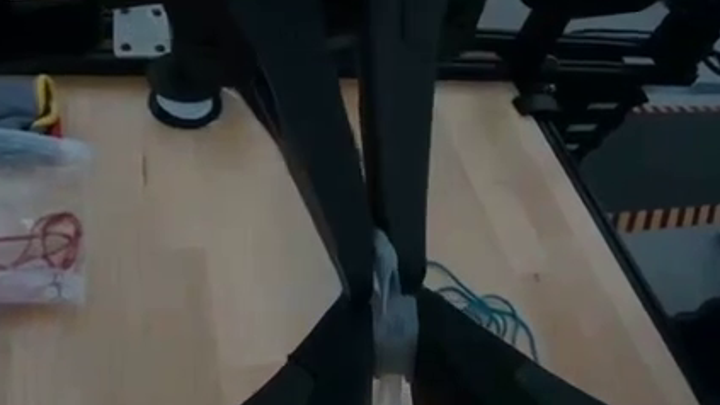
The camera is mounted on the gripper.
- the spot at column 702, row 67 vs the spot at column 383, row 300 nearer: The spot at column 383, row 300.
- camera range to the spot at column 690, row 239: 160.9 cm.
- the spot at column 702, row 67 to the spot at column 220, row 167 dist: 65.4 cm.
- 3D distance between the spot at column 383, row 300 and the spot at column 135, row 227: 36.8 cm.
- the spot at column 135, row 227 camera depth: 41.8 cm.
